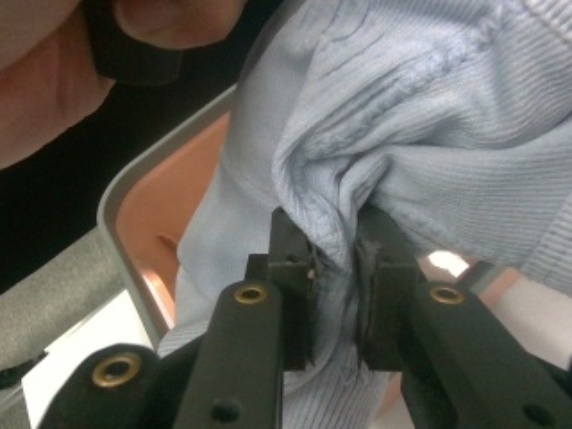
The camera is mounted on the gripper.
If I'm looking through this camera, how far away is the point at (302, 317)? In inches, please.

3.1 inches

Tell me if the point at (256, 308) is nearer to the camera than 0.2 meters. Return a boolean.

True

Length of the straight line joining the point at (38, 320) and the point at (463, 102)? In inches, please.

55.6 inches

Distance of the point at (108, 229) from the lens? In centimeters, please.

21.7 centimeters

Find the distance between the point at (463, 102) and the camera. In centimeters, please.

8.0 centimeters

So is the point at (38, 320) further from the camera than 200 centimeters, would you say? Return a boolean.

False

